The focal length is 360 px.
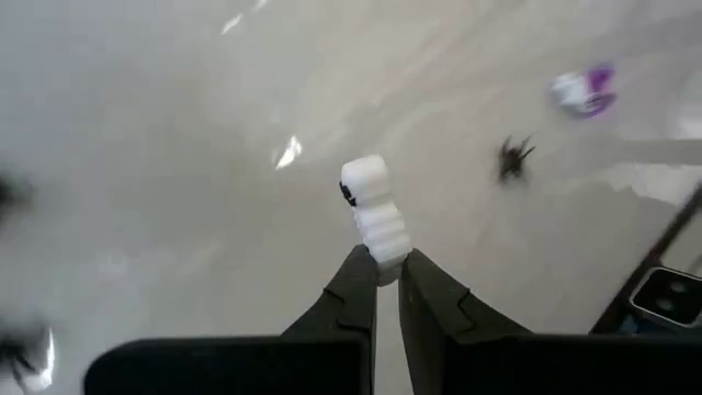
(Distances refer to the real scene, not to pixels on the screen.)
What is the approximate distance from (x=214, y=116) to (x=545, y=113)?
0.677ft

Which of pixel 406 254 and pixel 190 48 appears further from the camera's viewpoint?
pixel 190 48

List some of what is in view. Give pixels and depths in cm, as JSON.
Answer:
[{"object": "black spider", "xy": [512, 156], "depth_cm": 22.9}]

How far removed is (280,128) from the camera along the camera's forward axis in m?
0.172

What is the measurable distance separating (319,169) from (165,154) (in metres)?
0.071

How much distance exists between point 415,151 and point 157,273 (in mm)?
144

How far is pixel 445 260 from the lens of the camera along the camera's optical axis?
22.1cm

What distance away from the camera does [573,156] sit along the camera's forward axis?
251 millimetres

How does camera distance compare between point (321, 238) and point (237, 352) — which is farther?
point (321, 238)

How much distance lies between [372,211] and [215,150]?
3.81 inches

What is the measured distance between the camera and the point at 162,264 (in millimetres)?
161

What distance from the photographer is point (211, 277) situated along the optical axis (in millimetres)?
169

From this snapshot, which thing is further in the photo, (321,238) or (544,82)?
(544,82)

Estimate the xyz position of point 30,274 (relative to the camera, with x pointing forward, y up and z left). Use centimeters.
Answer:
(14.2, -3.0, 13.1)

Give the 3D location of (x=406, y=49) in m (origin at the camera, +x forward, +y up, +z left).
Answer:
(0.191, 0.082, -0.028)

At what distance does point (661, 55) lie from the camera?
272 millimetres

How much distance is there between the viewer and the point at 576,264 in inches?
10.62

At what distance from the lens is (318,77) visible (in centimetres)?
17.6
